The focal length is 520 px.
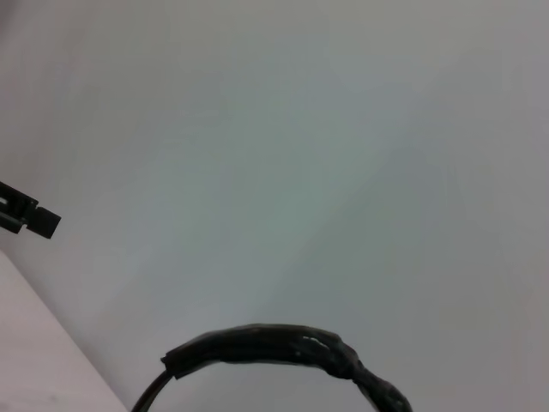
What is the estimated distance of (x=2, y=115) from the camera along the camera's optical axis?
0.55 metres

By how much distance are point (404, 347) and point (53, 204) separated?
1.134 ft

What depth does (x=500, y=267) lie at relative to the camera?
30.3 cm

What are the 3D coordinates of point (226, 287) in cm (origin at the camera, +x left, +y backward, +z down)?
(4.0, -38.1, 5.9)

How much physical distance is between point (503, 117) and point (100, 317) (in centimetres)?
34.1

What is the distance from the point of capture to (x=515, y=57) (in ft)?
1.07

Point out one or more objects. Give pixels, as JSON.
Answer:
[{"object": "handle", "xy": [284, 342]}]

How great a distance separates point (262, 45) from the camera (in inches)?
16.39

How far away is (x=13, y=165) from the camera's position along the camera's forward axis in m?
0.52

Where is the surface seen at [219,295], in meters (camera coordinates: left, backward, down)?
(0.045, -0.382, 0.065)

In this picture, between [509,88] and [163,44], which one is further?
[163,44]

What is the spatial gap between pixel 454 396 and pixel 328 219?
0.434 ft

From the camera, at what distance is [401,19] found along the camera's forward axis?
366 millimetres

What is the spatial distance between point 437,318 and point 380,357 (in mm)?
43

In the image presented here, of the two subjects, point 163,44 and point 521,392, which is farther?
point 163,44

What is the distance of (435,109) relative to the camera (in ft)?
1.13

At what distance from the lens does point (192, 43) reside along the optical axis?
0.45m
